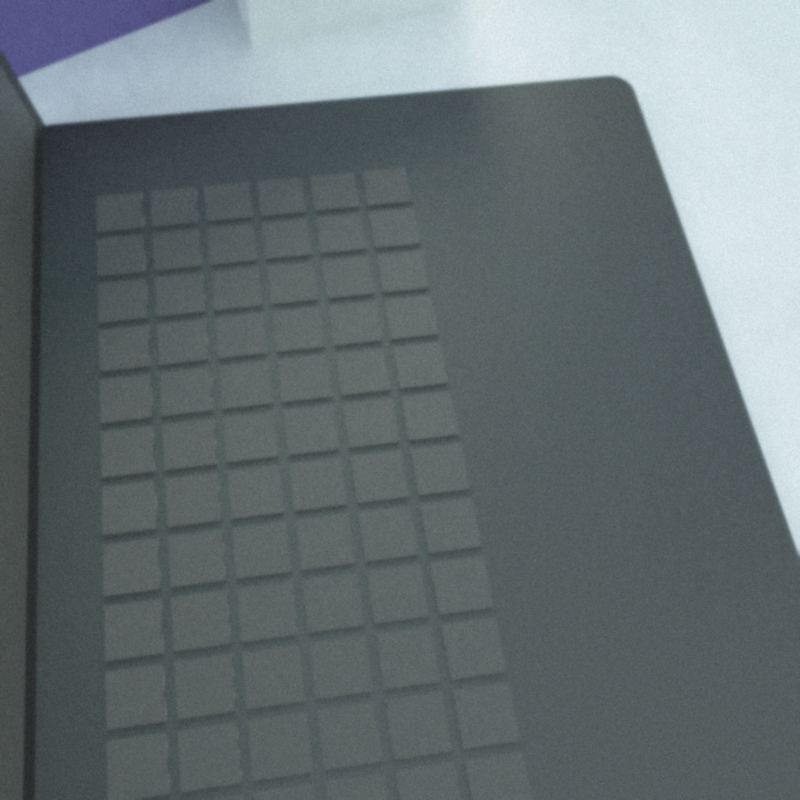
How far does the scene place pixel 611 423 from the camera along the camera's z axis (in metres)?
0.343

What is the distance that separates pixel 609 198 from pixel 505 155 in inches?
1.64

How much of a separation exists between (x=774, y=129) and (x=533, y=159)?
0.105 metres

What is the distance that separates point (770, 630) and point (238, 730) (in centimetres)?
15.5

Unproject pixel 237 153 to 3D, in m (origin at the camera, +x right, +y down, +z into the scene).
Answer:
(-0.060, -0.091, 0.393)

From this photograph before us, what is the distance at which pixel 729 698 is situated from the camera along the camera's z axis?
301mm

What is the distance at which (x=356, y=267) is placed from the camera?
0.368 m

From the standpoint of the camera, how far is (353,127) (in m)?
0.401

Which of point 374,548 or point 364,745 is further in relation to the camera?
point 374,548

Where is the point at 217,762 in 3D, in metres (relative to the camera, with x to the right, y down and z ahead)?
(-0.049, 0.097, 0.287)

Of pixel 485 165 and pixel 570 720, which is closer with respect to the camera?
pixel 570 720

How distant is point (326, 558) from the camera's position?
1.038 ft

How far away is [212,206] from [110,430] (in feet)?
0.305

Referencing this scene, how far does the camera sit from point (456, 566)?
316 mm

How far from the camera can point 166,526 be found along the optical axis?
1.052ft

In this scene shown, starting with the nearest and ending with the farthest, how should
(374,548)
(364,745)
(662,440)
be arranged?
(364,745)
(374,548)
(662,440)

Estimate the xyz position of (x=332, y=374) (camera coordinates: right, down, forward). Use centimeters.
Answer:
(-2.2, -0.8, 34.8)

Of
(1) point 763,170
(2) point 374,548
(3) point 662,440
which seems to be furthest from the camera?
(1) point 763,170

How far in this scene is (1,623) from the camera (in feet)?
0.921

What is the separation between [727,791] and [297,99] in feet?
0.958

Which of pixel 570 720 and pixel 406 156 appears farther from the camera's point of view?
pixel 406 156

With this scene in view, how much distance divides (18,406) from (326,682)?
12.3 centimetres

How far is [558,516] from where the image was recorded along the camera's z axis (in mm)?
326
